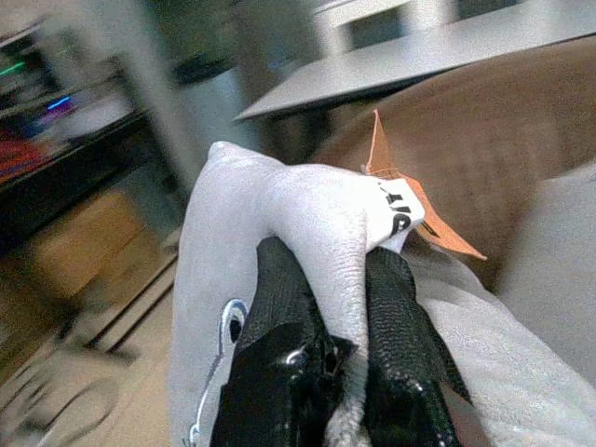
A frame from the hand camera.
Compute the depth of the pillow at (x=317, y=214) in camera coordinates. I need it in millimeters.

approximately 76 mm

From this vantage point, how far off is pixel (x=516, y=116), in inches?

approximately 21.7 in

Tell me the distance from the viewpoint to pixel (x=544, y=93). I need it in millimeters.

approximately 544 mm

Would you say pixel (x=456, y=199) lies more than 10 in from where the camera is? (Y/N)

Y

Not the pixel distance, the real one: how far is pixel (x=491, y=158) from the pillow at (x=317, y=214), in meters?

approximately 0.560 m

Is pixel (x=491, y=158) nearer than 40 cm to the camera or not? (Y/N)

N

